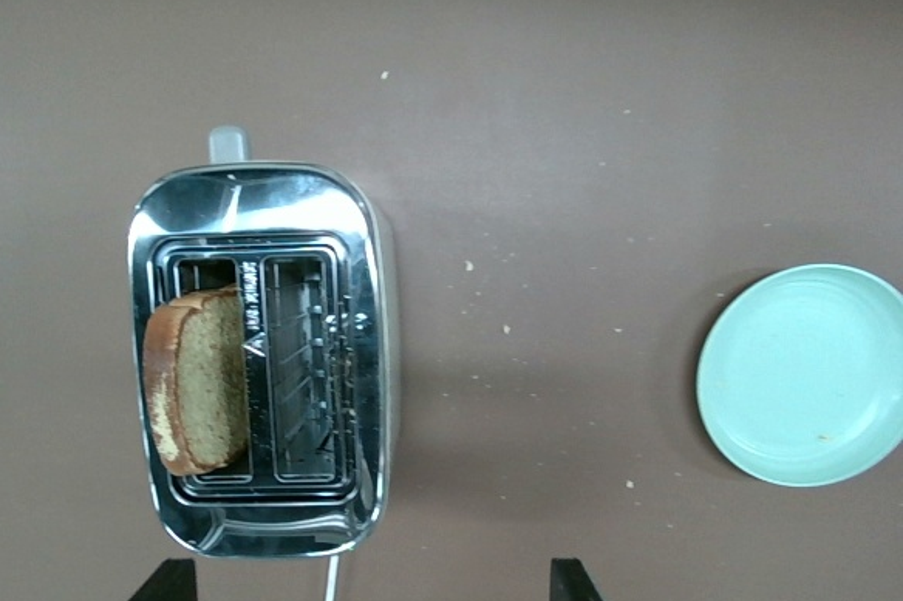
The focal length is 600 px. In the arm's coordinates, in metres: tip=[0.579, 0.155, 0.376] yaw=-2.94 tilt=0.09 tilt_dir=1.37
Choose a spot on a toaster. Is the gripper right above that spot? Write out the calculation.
Toaster: pixel (282, 230)
Going straight down, the gripper lands at: (416, 341)
Offset right in the image ~ -0.071 m
Offset up in the image ~ 0.097 m
Image right, in the arm's axes = (cos(yaw), sin(yaw)) = (cos(-2.94), sin(-2.94)) = (-0.980, -0.200)
Image up, in the arm's axes = (-sin(yaw), cos(yaw)) = (0.200, -0.980)
Move = offset right * image right + offset up * image up = -0.071 * (-0.980, -0.200) + 0.097 * (0.200, -0.980) = (0.089, -0.081) m
Goal = tip + move = (0.579, 0.155) + (0.089, -0.081) = (0.668, 0.074) m
Distance to move = sqrt(0.089**2 + (-0.081)**2) = 0.120 m
Lined up (within 0.02 m)? 0.120 >= 0.02, so no
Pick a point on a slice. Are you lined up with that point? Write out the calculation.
Slice: pixel (194, 339)
Going straight down, the gripper lands at: (416, 341)
Offset right in the image ~ -0.119 m
Offset up in the image ~ 0.038 m
Image right, in the arm's axes = (cos(yaw), sin(yaw)) = (cos(-2.94), sin(-2.94)) = (-0.980, -0.200)
Image up, in the arm's axes = (-sin(yaw), cos(yaw)) = (0.200, -0.980)
Move = offset right * image right + offset up * image up = -0.119 * (-0.980, -0.200) + 0.038 * (0.200, -0.980) = (0.124, -0.013) m
Goal = tip + move = (0.579, 0.155) + (0.124, -0.013) = (0.703, 0.142) m
Distance to move = sqrt(0.124**2 + (-0.013)**2) = 0.125 m
Lined up (within 0.02 m)? 0.125 >= 0.02, so no
